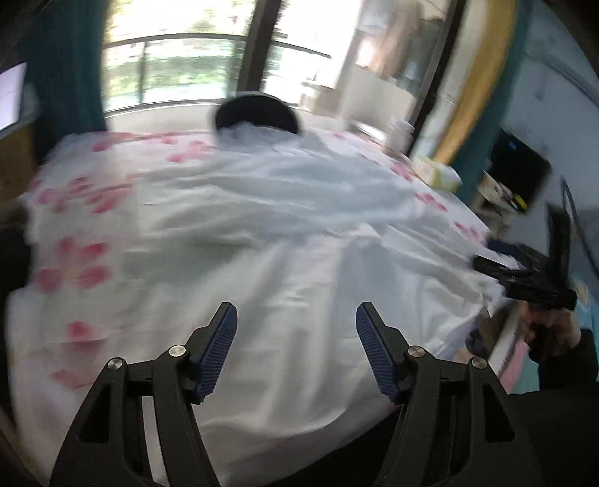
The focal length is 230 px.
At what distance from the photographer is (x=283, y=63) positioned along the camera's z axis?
1648mm

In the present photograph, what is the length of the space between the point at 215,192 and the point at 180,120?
174.4cm

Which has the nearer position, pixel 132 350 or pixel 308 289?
pixel 132 350

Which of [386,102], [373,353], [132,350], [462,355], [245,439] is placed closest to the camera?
[373,353]

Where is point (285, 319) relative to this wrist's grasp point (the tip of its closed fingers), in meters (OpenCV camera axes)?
(-0.008, 0.025, 0.048)

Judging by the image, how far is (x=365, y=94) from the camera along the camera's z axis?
78.33 inches

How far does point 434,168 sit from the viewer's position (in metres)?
0.483

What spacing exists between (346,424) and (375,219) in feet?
0.825

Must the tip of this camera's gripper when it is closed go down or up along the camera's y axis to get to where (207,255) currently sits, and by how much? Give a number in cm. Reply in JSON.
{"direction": "up", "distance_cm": 2.5}

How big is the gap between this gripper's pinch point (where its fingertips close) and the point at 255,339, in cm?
5.6

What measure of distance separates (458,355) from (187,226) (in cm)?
31.2

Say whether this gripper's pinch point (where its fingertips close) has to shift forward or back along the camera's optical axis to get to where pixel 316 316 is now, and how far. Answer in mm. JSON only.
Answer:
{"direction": "forward", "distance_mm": 56}

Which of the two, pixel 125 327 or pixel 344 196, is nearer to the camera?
pixel 125 327

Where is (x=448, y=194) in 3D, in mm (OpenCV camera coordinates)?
(396, -130, 499)

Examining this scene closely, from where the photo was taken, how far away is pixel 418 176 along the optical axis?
20.76 inches

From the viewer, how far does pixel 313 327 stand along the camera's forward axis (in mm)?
178

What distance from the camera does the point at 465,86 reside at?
0.641m

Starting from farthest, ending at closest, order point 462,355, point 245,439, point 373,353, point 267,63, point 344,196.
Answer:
1. point 267,63
2. point 344,196
3. point 462,355
4. point 245,439
5. point 373,353

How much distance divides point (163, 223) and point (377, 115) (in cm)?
262.4

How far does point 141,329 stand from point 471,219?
616 millimetres

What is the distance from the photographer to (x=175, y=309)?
0.160 meters

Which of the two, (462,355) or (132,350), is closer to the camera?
(132,350)

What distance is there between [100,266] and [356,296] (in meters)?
0.253

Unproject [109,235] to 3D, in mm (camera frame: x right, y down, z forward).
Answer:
(-206, -10, 193)

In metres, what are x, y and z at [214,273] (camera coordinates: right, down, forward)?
(-0.071, 0.025, 0.192)

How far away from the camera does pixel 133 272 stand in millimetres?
171

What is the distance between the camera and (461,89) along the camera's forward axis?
67.4 cm
